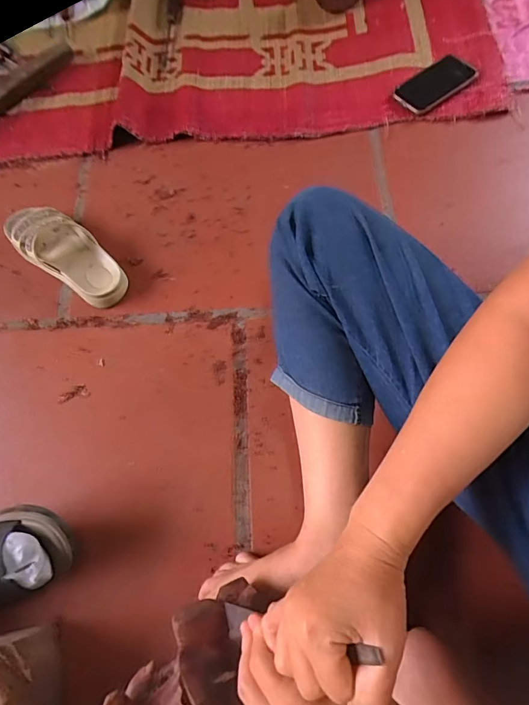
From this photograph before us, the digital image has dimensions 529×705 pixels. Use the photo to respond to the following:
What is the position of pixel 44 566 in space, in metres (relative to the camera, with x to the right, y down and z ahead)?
(-0.227, 0.222, 0.448)

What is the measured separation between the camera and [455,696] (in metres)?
0.38

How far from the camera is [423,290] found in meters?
0.40

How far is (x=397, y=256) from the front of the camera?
404 millimetres

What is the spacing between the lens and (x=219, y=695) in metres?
0.35

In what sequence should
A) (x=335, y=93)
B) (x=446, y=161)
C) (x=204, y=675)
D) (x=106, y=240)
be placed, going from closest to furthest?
(x=204, y=675) < (x=106, y=240) < (x=446, y=161) < (x=335, y=93)

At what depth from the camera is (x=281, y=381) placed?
0.47m

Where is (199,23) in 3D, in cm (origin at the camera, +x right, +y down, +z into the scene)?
(-13.2, -66.9, 86.3)

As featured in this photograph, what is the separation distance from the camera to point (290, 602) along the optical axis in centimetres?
29.1

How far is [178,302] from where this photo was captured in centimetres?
63.9

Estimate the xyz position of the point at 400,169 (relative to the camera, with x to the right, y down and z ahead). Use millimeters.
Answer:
(227, -304, 709)

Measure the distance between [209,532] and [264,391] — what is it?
0.19 meters

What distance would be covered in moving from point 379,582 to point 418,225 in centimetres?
54.4

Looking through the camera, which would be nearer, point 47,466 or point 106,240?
point 47,466

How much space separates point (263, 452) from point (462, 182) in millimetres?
536

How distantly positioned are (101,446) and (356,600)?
0.39m

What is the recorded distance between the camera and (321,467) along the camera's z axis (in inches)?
16.85

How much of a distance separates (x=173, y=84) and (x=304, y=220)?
0.56m

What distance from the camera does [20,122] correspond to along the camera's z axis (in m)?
0.76

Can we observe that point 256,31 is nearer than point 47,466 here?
No

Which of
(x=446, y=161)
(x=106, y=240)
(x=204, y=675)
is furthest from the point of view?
(x=446, y=161)

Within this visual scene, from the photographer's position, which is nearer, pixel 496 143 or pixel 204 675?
pixel 204 675

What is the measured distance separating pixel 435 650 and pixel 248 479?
0.26m
